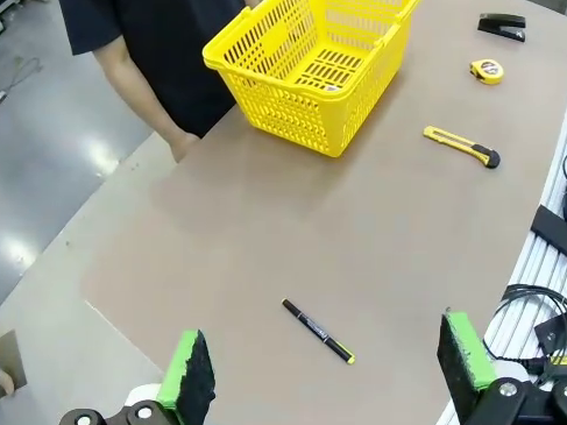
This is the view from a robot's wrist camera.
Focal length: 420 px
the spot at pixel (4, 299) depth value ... 68 in.
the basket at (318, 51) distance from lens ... 34 in.
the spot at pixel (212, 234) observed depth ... 27 in.
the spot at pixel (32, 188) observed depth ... 81 in.
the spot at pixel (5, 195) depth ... 82 in.
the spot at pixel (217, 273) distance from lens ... 25 in.
